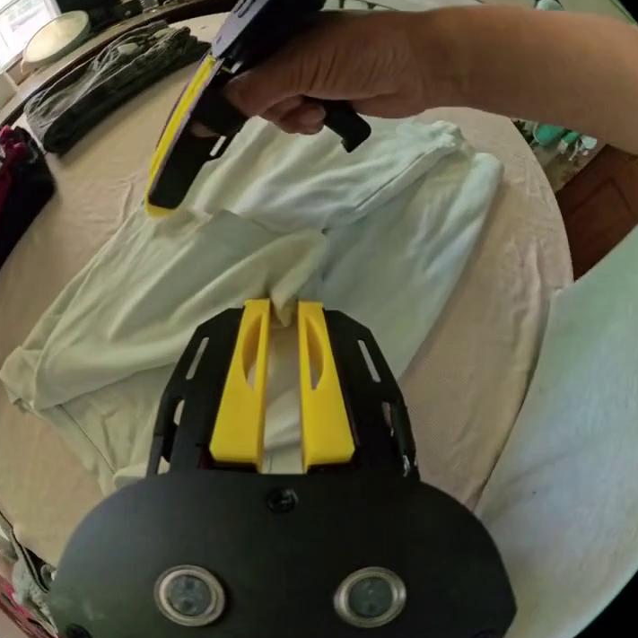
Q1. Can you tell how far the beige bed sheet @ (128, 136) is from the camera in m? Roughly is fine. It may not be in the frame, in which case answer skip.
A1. 0.23 m

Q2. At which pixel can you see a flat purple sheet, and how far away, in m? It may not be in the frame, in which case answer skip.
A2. skip

